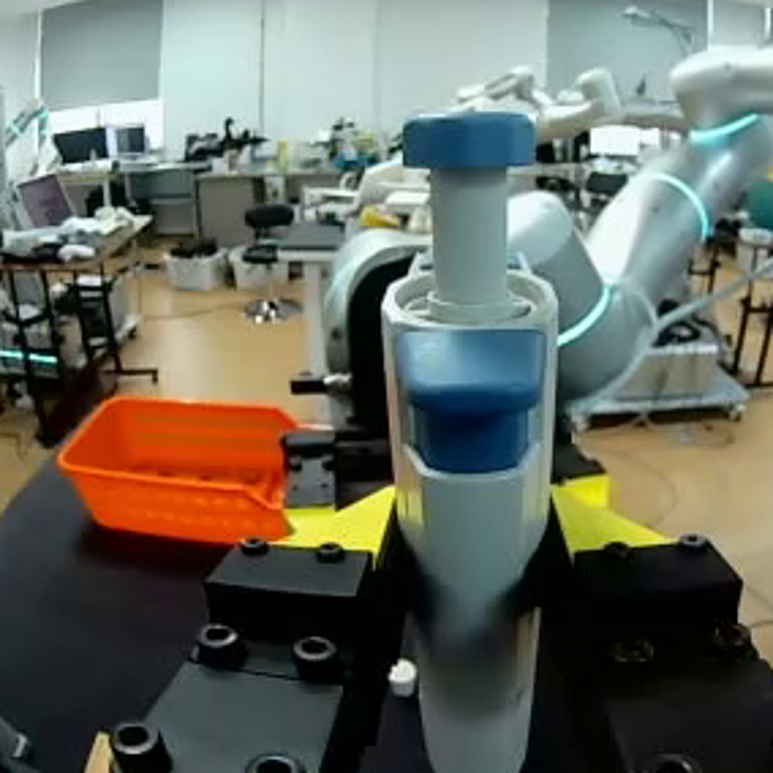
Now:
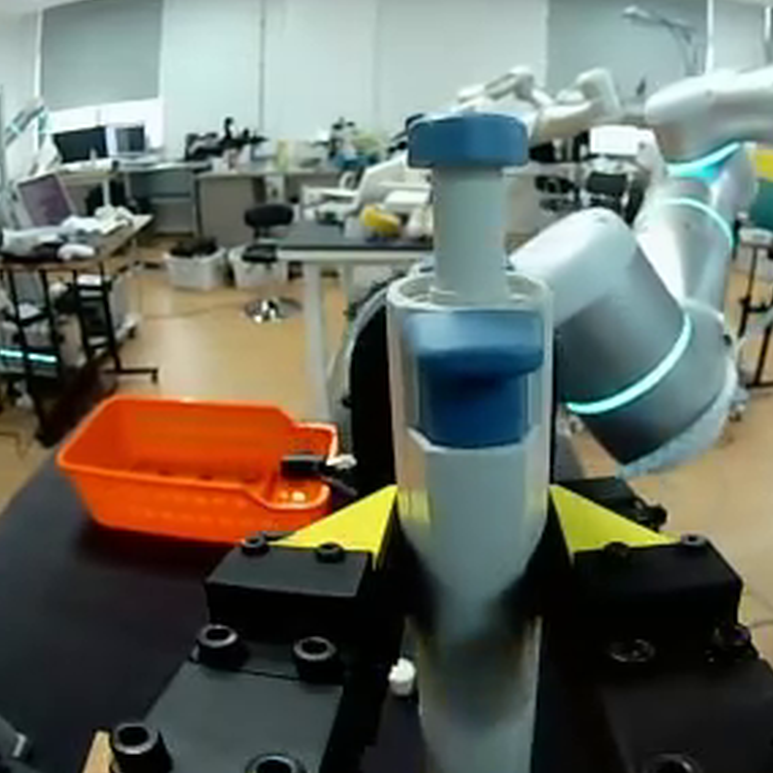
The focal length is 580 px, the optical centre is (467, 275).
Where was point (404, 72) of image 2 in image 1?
[403, 72]
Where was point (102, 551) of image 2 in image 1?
[102, 551]
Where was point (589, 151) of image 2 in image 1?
[589, 151]
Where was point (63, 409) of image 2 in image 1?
[64, 410]
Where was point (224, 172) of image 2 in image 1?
[224, 173]
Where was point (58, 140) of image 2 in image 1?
[58, 140]
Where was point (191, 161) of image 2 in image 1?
[192, 162]
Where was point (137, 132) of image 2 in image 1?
[137, 132]
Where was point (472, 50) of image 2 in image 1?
[471, 50]
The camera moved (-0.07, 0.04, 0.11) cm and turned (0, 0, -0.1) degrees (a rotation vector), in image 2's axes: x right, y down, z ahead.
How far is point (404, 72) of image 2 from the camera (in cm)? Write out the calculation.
Match in image 1: (403, 72)
Lens distortion: too large to triangulate
Estimated depth ~ 503.3 cm
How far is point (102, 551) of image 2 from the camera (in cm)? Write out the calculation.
Match in image 1: (102, 551)
Lens distortion: too large to triangulate
Estimated depth ~ 45.6 cm
